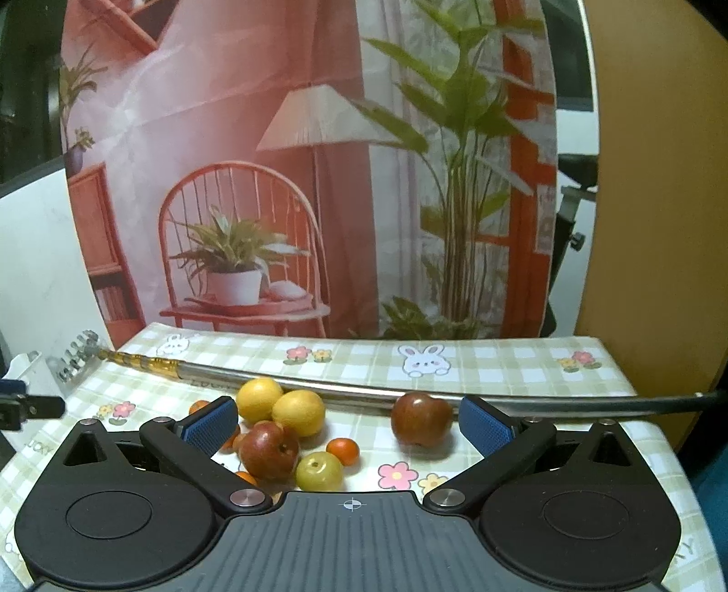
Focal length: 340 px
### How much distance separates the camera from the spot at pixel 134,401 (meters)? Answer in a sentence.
The camera sees the spot at pixel 134,401 at a depth of 0.448 m.

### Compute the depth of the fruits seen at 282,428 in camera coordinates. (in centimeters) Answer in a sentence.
Relative to the camera, the fruits seen at 282,428 sits at a depth of 32.9 cm.

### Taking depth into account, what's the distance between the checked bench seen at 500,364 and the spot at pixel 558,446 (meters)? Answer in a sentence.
The checked bench seen at 500,364 and the spot at pixel 558,446 sit about 0.431 m from each other.

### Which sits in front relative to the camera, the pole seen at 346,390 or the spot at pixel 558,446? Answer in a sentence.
Between the pole seen at 346,390 and the spot at pixel 558,446, the lens is nearest to the spot at pixel 558,446.

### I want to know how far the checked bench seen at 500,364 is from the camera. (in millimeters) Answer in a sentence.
The camera sees the checked bench seen at 500,364 at a depth of 469 mm.

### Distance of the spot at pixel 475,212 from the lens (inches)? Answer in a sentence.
Along the camera's viewing axis, the spot at pixel 475,212 is 24.5 in out.

